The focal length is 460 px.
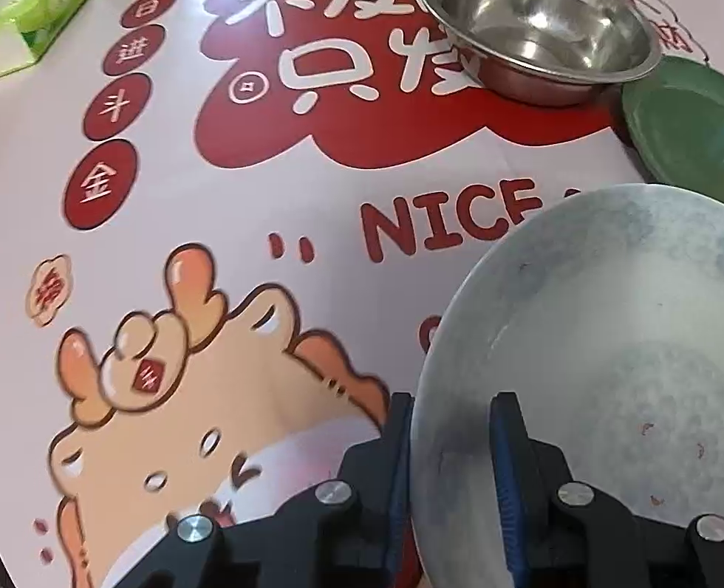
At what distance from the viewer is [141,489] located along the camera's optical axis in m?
0.17

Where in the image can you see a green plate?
(723, 148)

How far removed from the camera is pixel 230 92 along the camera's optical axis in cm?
25.5

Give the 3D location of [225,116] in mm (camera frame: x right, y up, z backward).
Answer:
(-84, 103, -247)

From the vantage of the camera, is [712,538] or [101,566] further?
[101,566]

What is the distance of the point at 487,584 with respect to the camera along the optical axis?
10.7 cm

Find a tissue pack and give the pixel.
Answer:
(32, 11)

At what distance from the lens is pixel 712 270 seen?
0.438ft

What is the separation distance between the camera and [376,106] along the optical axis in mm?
244

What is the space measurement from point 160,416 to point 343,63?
0.737 feet

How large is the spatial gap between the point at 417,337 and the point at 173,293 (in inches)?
4.55

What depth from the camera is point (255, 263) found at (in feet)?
0.68

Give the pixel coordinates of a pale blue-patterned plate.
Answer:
(657, 369)

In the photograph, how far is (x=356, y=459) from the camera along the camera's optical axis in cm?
9.6

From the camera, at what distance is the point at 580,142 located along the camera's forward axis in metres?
0.23

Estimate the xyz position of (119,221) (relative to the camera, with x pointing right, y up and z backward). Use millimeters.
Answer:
(-135, 38, -222)

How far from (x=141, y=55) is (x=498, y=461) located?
1.154 feet

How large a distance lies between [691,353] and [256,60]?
0.29 metres

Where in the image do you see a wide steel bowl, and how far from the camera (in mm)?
[538, 22], 260 mm

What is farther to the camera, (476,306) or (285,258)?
(285,258)
